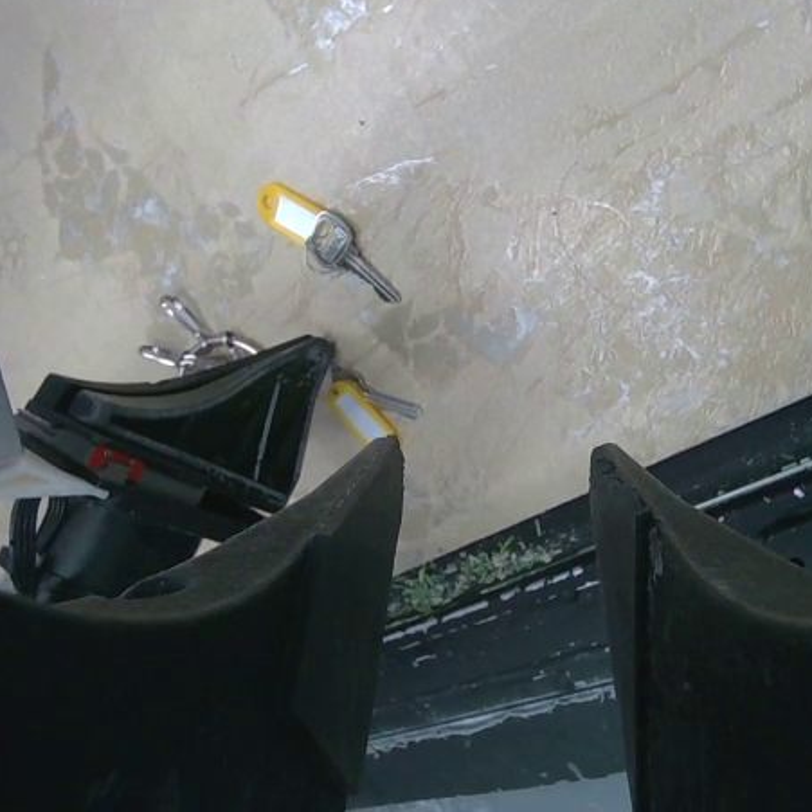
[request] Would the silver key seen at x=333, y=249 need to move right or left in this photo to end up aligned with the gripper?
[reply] right
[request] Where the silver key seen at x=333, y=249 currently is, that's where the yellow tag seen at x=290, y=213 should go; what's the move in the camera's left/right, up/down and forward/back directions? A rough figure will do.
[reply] 2 centimeters to the right, 2 centimeters down, 1 centimeter back
